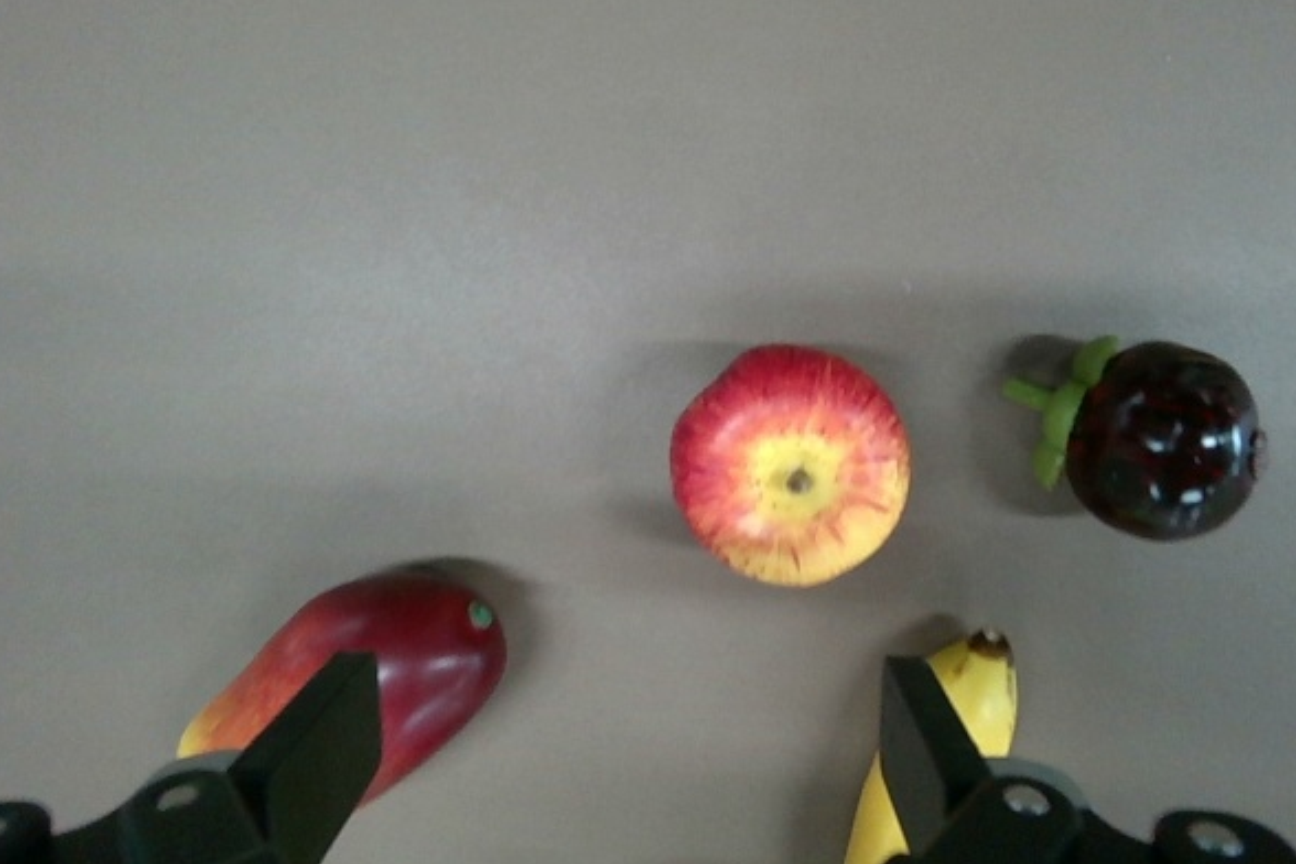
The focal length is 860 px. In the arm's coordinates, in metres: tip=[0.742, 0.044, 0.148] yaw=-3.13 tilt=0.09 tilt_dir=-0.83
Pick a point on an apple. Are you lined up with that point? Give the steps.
Apple: at (792, 452)
Going straight down, the gripper lands at: (681, 541)
Gap right in the picture: about 0.036 m
Gap up in the picture: about 0.039 m
Picture right, in the arm's axes = (cos(yaw), sin(yaw)) = (cos(-3.13), sin(-3.13)) = (-1.000, -0.012)
Picture up, in the arm's axes = (-sin(yaw), cos(yaw)) = (0.012, -1.000)
Move = gap right * picture right + gap up * picture up = 0.036 * (-1.000, -0.012) + 0.039 * (0.012, -1.000) = (-0.036, -0.039) m
Target = tip + move = (0.742, 0.044) + (-0.036, -0.039) = (0.706, 0.005) m
Distance to move = sqrt((-0.036)^2 + (-0.039)^2) = 0.053 m
Lined up (within 0.02 m)? 0.053 >= 0.02, so no
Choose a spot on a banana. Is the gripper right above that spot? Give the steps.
Banana: at (973, 668)
Going straight down, the gripper lands at: (681, 541)
Gap right in the picture: about 0.097 m
Gap up in the picture: about -0.037 m
Picture right, in the arm's axes = (cos(yaw), sin(yaw)) = (cos(-3.13), sin(-3.13)) = (-1.000, -0.012)
Picture up, in the arm's axes = (-sin(yaw), cos(yaw)) = (0.012, -1.000)
Move = gap right * picture right + gap up * picture up = 0.097 * (-1.000, -0.012) + (-0.037) * (0.012, -1.000) = (-0.097, 0.036) m
Target = tip + move = (0.742, 0.044) + (-0.097, 0.036) = (0.645, 0.080) m
Distance to move = sqrt((-0.097)^2 + 0.036^2) = 0.103 m
Lined up (within 0.02 m)? 0.103 >= 0.02, so no
